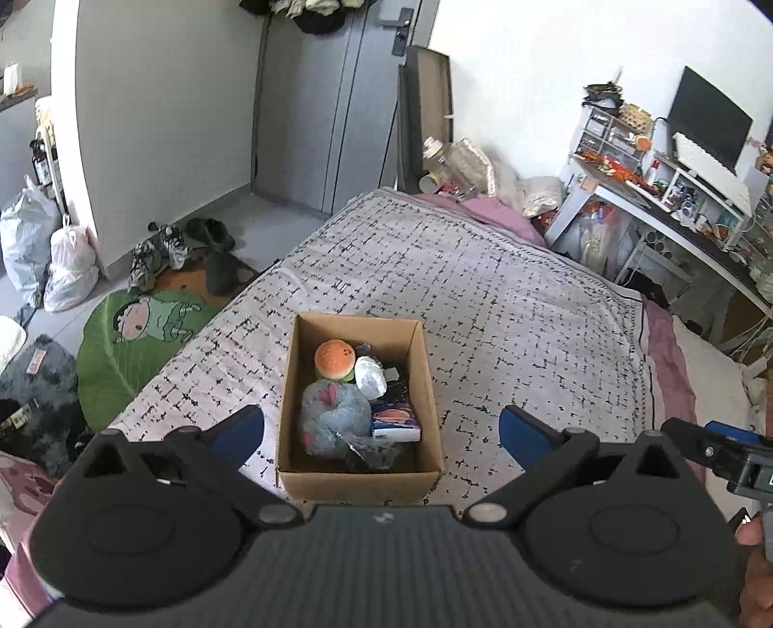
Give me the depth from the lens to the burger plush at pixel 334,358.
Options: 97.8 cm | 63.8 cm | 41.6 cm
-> 41.6 cm
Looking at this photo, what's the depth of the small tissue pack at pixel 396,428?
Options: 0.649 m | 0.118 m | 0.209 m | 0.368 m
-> 0.368 m
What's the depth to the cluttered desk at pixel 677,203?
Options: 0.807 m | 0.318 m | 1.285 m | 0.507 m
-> 0.807 m
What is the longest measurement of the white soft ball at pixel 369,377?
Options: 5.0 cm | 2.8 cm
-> 5.0 cm
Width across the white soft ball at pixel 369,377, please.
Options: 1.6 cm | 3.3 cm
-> 3.3 cm
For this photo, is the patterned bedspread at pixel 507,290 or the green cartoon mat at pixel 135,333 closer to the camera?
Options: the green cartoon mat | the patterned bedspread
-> the patterned bedspread
